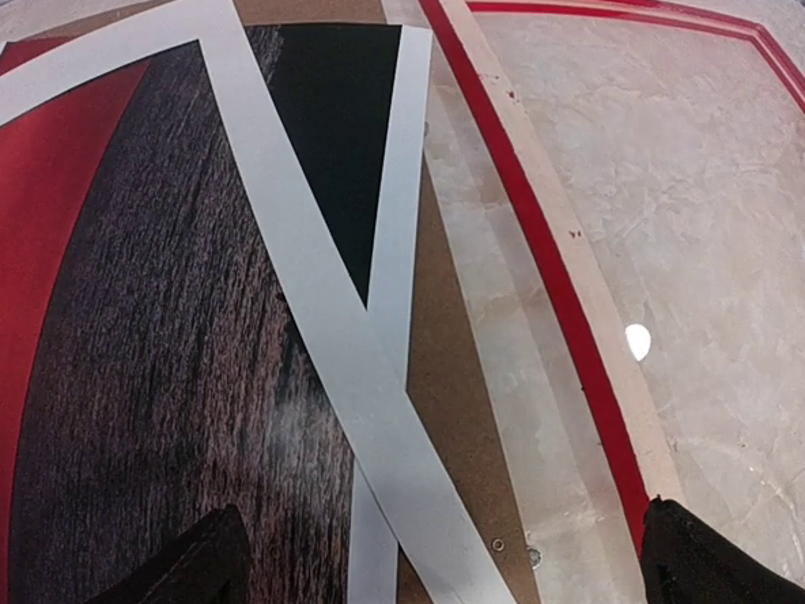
Current distance from fingertips to the brown cardboard backing board @ (445,374)? Spell it out. eight centimetres
